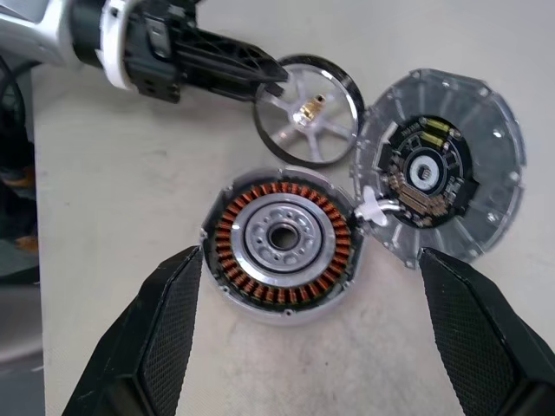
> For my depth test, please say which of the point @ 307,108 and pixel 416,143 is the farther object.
The point @ 307,108.
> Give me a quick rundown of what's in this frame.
A pale work surface holds an opened motor-like unit with a ring of copper coils, and a round translucent cover with a dark circuit board in its middle sits beside it. A black gripper on a white and grey arm reaches in from the top left to a spoked wheel with a brass-coloured centre. Two dark textured fingers show at the bottom left and lower right.
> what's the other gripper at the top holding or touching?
A spoked wheel with a dark rim
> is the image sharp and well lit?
It's evenly lit and clear enough to make out the parts, though fine detail is a bit soft.
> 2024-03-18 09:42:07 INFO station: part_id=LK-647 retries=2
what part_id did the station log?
The logged part_id is LK-647.
